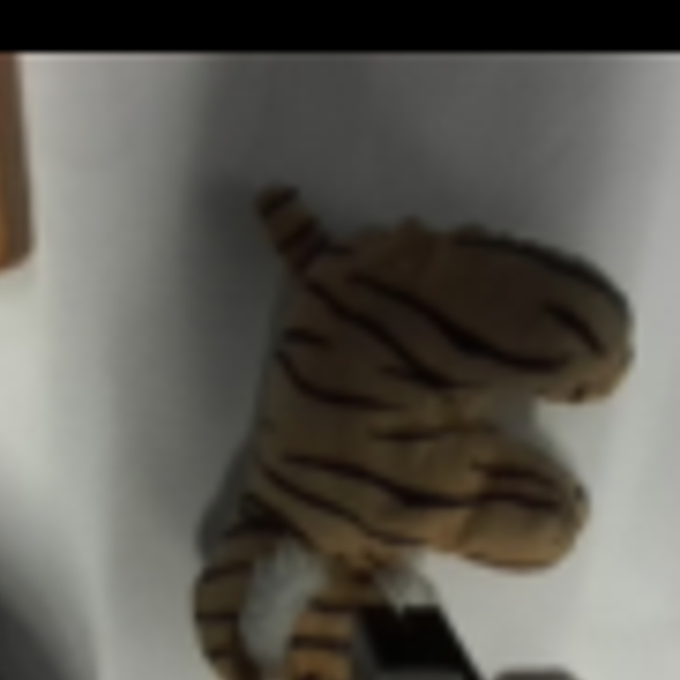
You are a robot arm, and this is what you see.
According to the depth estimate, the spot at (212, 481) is 262 mm from the camera.
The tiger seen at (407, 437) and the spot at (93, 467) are 98 mm apart.
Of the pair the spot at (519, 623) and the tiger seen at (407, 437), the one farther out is the spot at (519, 623).
